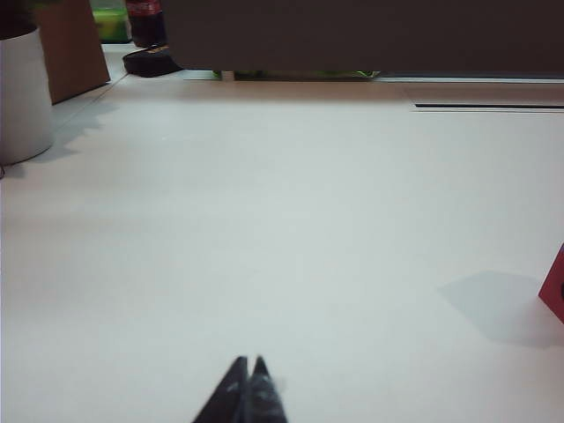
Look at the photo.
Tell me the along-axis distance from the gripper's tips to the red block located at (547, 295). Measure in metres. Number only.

0.166

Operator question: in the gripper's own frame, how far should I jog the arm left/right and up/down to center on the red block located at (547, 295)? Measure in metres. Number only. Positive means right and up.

(0.197, -0.117)

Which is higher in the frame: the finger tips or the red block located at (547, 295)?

the red block located at (547, 295)

